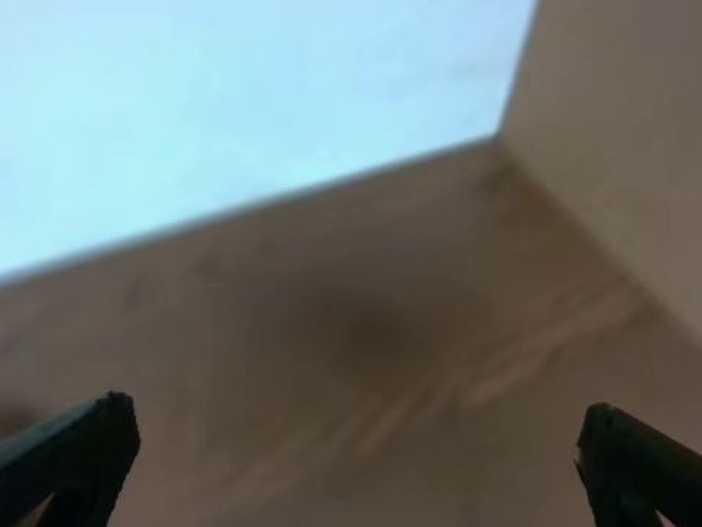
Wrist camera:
### Of the two, the point at [427, 68] and the point at [190, 32], which one is farther back?
Options: the point at [427, 68] | the point at [190, 32]
the point at [427, 68]

